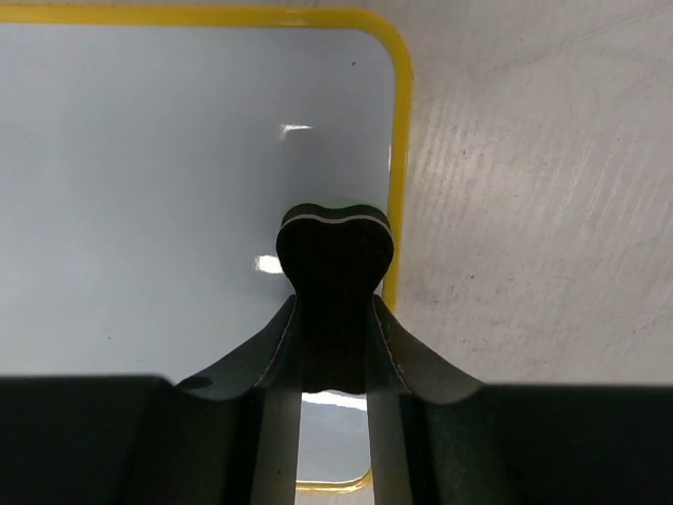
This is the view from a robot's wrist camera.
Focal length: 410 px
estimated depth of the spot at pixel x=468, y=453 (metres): 0.041
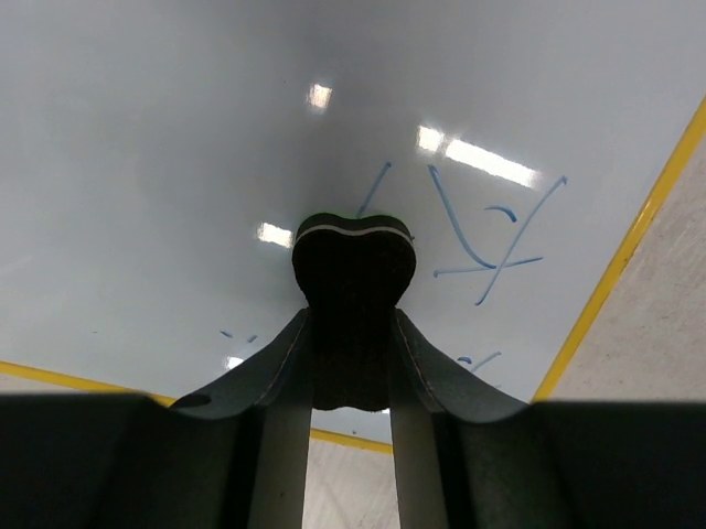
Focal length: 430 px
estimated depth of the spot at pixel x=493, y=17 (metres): 0.127
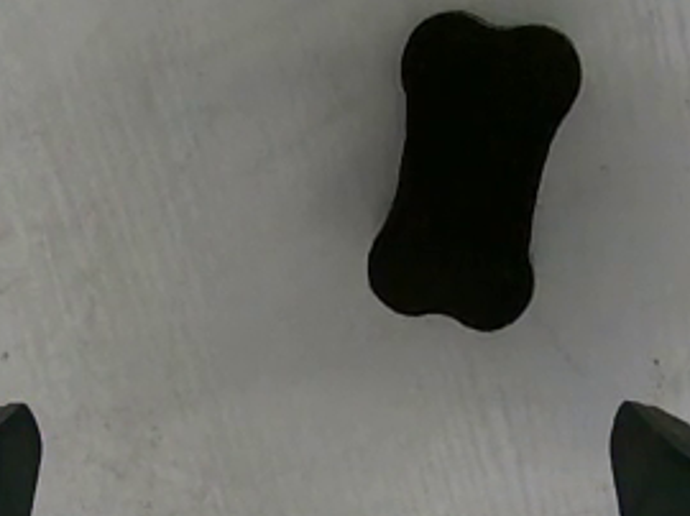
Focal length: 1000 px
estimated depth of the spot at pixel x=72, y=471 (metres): 0.290
